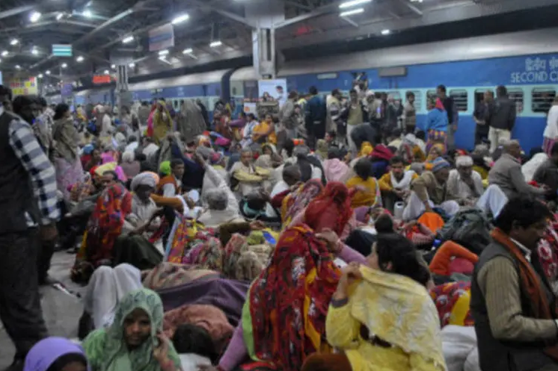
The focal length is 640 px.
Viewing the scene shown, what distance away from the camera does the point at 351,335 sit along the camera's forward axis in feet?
7.91

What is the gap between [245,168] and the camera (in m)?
7.79

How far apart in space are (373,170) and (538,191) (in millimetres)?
2281

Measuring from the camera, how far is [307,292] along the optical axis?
304 cm

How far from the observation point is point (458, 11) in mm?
14659

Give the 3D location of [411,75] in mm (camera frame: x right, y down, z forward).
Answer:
(2830, -2359, 13673)

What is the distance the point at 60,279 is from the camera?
582 centimetres

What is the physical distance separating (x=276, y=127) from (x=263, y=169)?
4973 millimetres

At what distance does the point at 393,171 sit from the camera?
708cm

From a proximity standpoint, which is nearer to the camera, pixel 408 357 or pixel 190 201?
pixel 408 357

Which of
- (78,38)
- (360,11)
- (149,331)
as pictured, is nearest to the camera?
(149,331)

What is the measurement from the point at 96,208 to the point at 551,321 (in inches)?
173

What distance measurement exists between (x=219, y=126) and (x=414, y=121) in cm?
426

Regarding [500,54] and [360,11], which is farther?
[360,11]

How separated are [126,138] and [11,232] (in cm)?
1143

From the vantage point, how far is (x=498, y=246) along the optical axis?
255 centimetres

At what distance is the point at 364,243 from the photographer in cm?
476

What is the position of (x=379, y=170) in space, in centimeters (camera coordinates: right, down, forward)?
(126, -19, 806)

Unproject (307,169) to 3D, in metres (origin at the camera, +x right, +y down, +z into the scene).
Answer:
(0.32, -0.18, 7.10)

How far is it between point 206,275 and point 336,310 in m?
1.87

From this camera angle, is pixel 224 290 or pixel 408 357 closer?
pixel 408 357

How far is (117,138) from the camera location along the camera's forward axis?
45.9 ft

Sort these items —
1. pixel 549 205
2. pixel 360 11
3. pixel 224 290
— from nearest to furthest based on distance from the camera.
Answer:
pixel 224 290 → pixel 549 205 → pixel 360 11
